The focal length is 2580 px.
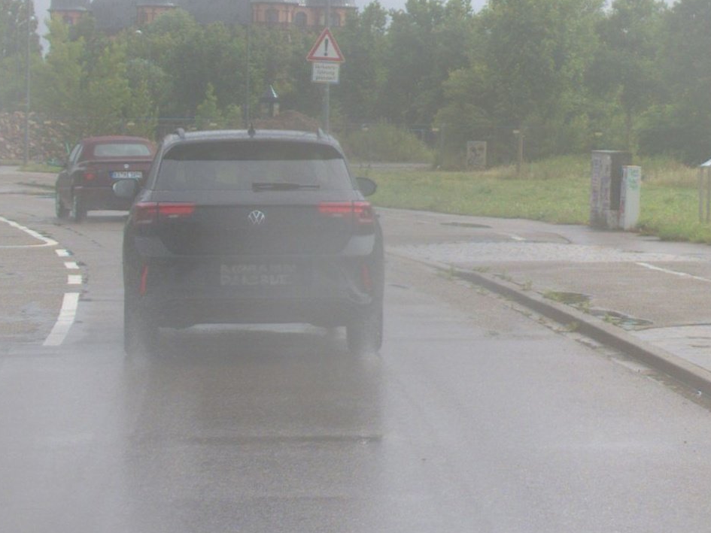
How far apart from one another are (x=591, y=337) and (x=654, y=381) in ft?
11.6

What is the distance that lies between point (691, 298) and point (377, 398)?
6109 millimetres

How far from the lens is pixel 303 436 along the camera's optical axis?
16.6 metres

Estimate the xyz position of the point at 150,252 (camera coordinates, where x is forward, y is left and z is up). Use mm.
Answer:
(16520, 1313, 86)

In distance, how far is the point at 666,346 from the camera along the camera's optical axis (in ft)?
57.3

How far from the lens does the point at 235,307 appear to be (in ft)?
54.2

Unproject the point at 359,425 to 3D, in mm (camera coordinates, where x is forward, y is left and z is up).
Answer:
(16711, -25, -1017)

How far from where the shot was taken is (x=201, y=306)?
1658cm

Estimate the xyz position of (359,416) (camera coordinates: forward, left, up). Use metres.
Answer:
(16.58, -0.03, -0.95)

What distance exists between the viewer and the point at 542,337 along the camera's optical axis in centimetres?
1924

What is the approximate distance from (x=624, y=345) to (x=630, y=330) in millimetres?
230

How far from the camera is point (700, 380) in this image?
15.6 metres

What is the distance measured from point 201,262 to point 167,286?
0.27 metres

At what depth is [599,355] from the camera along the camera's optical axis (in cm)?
1759

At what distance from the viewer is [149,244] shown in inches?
653

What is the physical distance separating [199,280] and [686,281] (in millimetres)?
8717

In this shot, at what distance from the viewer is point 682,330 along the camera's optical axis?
734 inches

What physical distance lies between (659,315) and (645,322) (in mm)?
947
